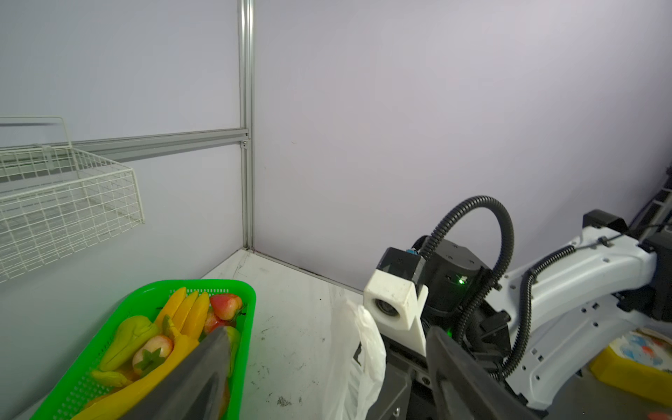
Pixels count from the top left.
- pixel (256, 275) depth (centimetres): 76
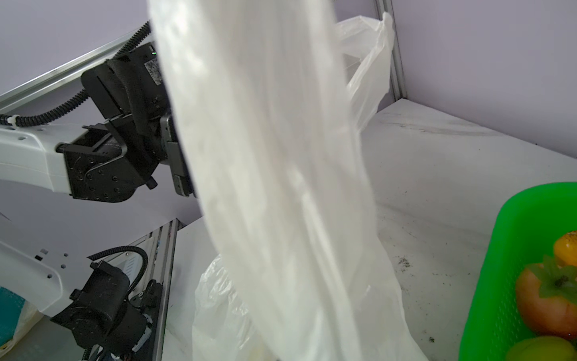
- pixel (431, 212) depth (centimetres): 43
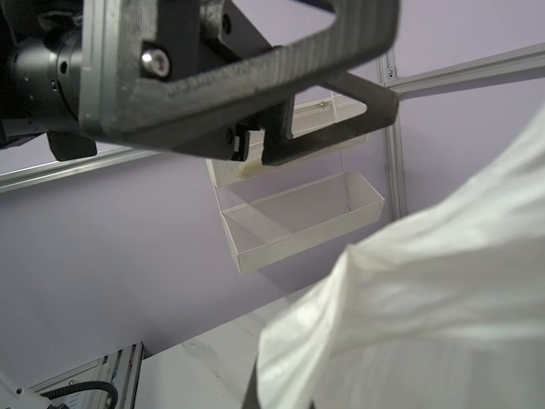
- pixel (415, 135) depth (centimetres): 67
